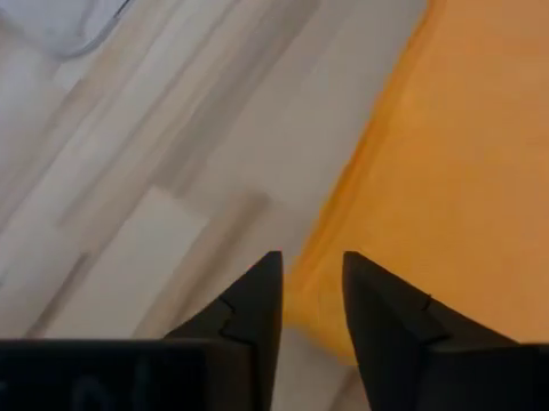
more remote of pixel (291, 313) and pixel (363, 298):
pixel (291, 313)
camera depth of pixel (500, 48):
158 mm
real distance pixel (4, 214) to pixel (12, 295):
49 mm
